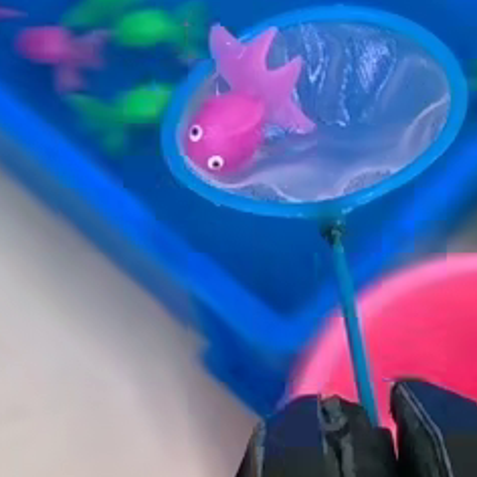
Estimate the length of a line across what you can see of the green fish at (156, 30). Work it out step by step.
Real size ≈ 3.8 cm
Opposite edges: (112, 30), (205, 30)
Size in pixels = 205 - 112 = 93 px
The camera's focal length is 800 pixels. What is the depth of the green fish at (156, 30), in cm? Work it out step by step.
Distance = focal length · real size / size in pixels = 800 · 3.8 / 93 = 32.7 cm
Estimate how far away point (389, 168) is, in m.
0.19
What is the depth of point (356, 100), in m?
0.20
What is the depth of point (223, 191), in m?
0.20
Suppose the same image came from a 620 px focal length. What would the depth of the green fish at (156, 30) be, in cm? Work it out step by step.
Distance = focal length · real size / size in pixels = 620 · 3.8 / 93 = 25.3 cm
